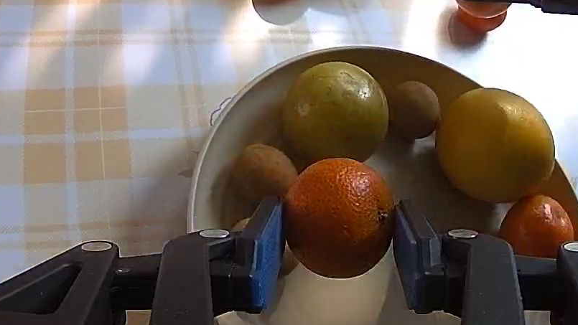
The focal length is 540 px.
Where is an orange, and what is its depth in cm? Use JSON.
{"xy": [338, 216], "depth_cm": 14.1}
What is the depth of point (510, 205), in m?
0.270
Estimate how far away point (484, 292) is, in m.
0.081
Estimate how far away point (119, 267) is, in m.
0.092
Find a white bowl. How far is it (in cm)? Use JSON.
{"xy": [231, 120], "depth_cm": 22.4}
